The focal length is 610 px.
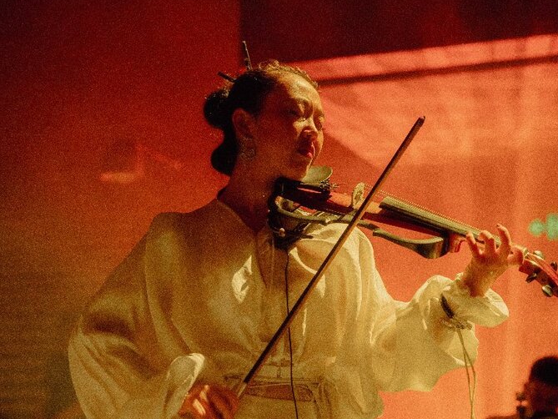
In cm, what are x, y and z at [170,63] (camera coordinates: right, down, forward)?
(-43, -59, 250)

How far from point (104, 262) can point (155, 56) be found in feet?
2.75

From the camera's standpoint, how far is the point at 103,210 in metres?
2.36

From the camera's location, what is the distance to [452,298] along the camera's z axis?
1269 millimetres

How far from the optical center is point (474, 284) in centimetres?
125

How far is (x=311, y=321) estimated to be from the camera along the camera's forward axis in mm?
1401

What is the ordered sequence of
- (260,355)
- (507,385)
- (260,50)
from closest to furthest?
(260,355)
(507,385)
(260,50)

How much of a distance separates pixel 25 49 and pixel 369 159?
4.42 ft

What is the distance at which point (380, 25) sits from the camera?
2433 millimetres

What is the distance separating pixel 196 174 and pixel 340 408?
136 cm

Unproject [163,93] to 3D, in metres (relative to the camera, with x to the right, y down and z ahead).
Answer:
(-0.46, -0.46, 2.48)

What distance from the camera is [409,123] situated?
93.5 inches

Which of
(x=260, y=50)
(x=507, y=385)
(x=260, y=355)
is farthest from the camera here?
(x=260, y=50)

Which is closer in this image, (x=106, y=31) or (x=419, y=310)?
(x=419, y=310)

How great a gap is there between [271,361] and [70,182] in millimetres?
1308

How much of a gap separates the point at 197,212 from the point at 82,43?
3.85 feet

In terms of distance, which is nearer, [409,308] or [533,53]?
[409,308]

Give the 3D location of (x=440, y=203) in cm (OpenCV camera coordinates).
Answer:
(61, -2, 227)

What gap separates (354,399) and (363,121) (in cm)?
130

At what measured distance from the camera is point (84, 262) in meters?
2.34

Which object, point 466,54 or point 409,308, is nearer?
point 409,308

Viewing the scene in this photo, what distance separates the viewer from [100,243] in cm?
236

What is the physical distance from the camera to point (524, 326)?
2154 millimetres
